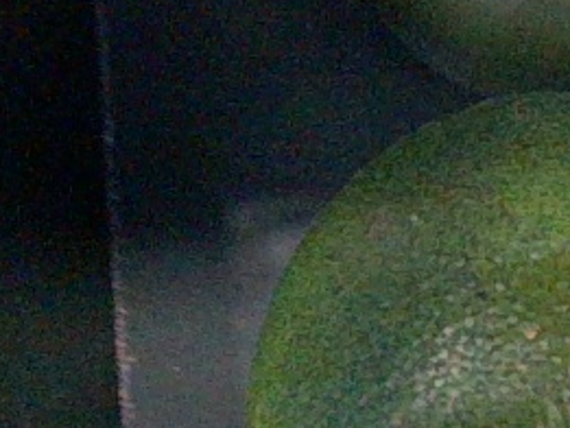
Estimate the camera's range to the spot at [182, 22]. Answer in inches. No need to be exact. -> Approx. 9 inches
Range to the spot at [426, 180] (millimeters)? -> Approx. 77 millimeters
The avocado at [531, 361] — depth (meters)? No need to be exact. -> Approx. 0.07 meters
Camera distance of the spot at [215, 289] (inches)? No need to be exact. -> Approx. 9 inches
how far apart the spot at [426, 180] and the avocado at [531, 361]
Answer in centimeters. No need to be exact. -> Approx. 2 centimeters
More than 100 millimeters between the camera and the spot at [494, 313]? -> No
